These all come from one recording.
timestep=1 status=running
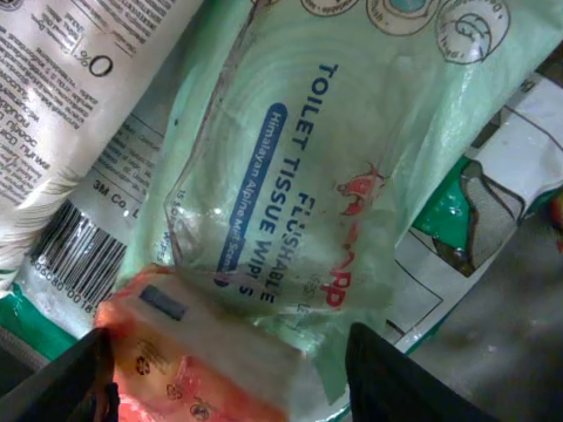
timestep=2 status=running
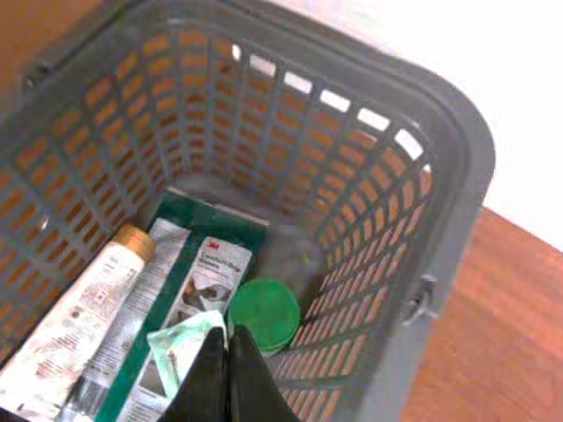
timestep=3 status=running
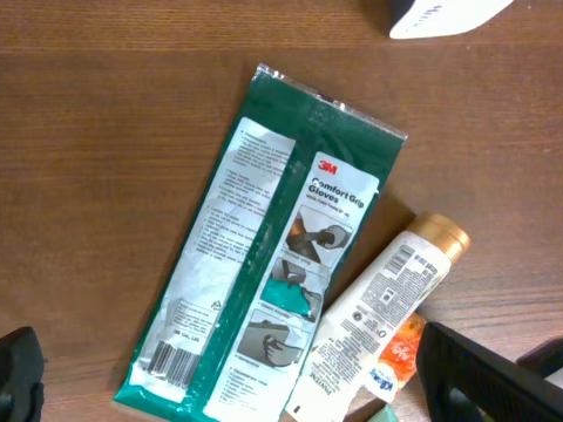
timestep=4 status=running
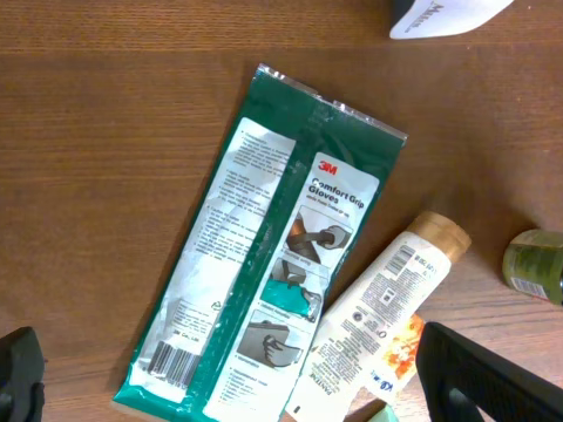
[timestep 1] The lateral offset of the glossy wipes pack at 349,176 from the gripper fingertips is 2.9cm right.
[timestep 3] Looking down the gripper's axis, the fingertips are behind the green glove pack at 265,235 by 20.5cm.
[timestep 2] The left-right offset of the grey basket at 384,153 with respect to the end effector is 12.9cm right.
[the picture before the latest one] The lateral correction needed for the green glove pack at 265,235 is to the right.
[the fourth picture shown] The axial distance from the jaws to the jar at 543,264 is 20.5cm.
